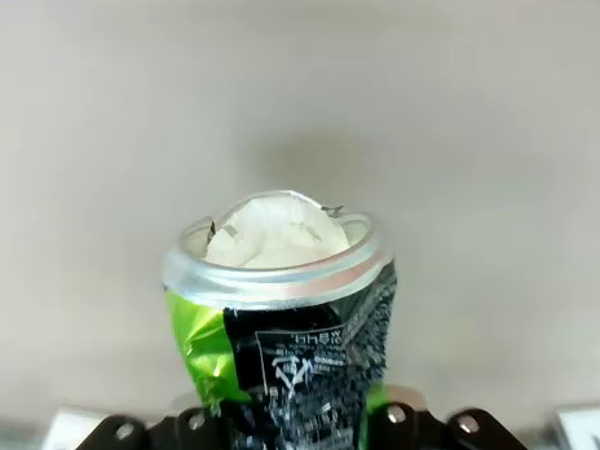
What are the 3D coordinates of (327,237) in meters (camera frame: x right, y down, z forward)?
(0.007, 0.003, 0.110)

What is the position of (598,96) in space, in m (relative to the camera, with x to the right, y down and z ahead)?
(0.162, -0.071, 0.214)

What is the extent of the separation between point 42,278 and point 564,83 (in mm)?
299

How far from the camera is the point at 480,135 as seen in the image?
218 millimetres

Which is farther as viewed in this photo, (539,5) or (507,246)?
(507,246)

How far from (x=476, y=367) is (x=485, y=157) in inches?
4.87

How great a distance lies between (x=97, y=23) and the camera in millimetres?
195

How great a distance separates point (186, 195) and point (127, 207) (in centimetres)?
3.1

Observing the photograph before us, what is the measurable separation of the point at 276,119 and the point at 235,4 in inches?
2.25

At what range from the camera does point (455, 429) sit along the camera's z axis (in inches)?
3.99

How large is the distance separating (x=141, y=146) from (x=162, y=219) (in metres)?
0.037

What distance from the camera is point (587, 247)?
238 millimetres

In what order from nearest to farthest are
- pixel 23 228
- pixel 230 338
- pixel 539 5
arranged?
1. pixel 230 338
2. pixel 539 5
3. pixel 23 228

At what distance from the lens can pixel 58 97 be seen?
0.669 ft

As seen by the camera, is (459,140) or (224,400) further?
(459,140)

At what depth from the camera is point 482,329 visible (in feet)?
0.818

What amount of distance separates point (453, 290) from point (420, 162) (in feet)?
0.236

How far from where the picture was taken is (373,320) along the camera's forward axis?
11.0 cm

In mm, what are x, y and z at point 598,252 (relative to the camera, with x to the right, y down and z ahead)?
(177, 15, 240)

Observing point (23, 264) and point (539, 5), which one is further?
point (23, 264)

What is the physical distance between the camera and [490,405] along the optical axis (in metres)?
0.265

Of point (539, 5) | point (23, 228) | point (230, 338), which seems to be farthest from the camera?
point (23, 228)

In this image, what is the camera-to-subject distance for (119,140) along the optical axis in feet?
0.695
